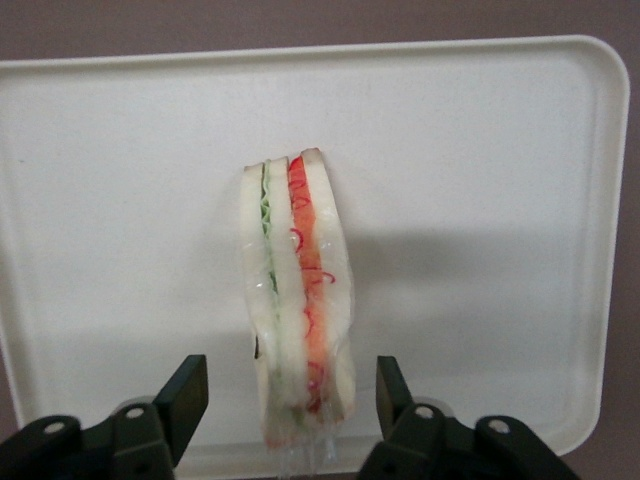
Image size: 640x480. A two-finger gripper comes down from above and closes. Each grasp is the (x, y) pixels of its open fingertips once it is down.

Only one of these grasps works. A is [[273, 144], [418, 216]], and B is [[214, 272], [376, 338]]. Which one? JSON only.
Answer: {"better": "B", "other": "slips"}

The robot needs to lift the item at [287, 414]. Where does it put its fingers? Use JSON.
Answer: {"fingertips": [[227, 295], [372, 271]]}

